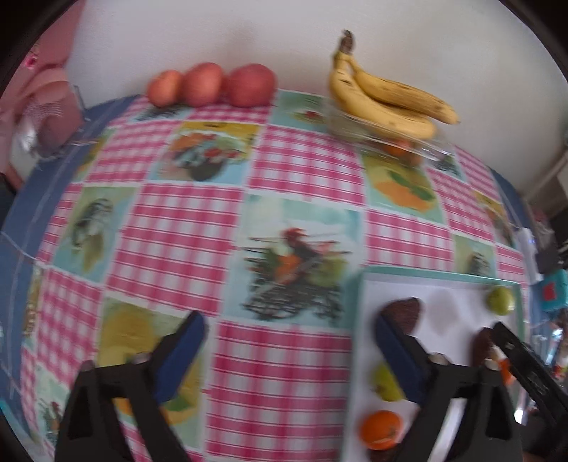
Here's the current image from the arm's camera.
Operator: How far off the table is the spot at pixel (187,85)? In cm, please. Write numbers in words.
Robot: Four centimetres
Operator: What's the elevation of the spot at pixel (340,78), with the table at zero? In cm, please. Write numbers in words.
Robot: Eight centimetres
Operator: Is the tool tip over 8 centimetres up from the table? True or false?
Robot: False
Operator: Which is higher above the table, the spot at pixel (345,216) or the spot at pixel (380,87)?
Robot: The spot at pixel (380,87)
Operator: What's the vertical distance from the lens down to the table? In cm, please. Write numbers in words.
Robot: Seventeen centimetres
